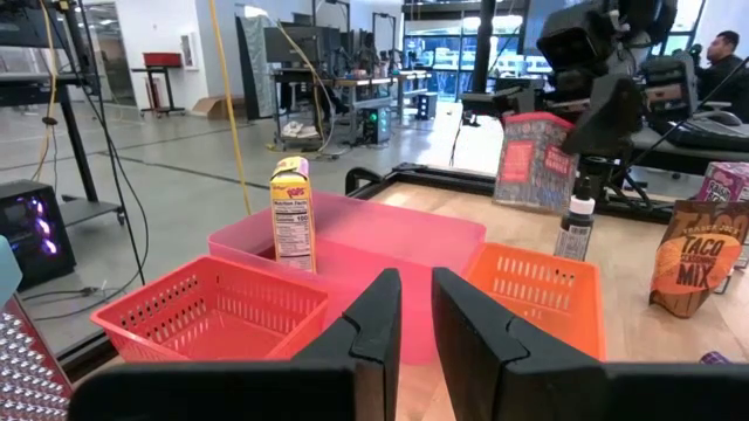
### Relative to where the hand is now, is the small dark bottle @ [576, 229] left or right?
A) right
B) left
A) right

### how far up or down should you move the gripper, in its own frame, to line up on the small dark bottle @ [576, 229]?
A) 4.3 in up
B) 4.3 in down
B) 4.3 in down

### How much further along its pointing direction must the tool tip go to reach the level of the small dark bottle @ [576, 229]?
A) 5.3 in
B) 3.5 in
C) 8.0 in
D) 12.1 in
D) 12.1 in

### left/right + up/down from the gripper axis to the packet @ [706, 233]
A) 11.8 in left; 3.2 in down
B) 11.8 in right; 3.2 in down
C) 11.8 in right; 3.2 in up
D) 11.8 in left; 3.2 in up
B) 11.8 in right; 3.2 in down

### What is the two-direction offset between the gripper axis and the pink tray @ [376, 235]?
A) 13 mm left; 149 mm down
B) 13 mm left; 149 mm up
A) 13 mm left; 149 mm down

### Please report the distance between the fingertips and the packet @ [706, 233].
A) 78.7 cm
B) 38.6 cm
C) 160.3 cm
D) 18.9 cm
B) 38.6 cm

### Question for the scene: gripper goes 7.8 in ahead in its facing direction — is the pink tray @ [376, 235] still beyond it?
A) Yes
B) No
A) Yes

